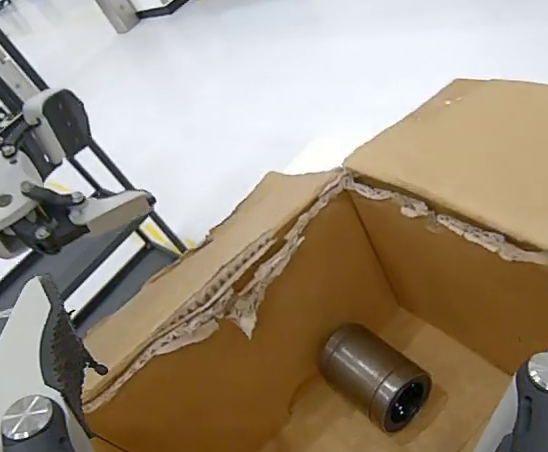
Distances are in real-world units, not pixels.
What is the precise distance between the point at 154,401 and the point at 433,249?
0.208 meters

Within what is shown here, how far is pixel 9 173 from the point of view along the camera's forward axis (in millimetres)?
356

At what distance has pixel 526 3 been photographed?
1923mm

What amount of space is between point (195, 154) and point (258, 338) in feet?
6.702

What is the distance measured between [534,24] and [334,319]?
1.919m

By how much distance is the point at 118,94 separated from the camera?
11.216 feet

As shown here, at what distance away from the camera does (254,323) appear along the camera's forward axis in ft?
1.132

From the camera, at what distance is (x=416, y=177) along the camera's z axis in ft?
0.938

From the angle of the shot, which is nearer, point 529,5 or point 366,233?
point 366,233

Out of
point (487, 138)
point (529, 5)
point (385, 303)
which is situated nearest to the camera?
point (487, 138)

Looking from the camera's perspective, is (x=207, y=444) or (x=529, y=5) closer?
(x=207, y=444)

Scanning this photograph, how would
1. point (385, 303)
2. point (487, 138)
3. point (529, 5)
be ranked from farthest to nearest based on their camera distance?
point (529, 5), point (385, 303), point (487, 138)

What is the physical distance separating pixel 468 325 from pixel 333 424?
0.435 ft

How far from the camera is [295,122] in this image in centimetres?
211.2

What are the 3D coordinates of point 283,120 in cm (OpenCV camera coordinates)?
(2.6, -45.5, 217.2)

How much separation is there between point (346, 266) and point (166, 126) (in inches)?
97.35

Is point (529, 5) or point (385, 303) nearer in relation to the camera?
point (385, 303)

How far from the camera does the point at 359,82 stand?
83.02 inches

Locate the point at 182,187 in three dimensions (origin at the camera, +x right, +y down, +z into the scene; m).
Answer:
(-0.407, -0.152, 2.157)

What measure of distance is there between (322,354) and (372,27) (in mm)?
2374

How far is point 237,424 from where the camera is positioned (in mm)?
370

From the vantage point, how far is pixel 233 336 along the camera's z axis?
340mm

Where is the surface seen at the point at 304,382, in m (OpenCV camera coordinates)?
(0.022, 0.132, 0.395)
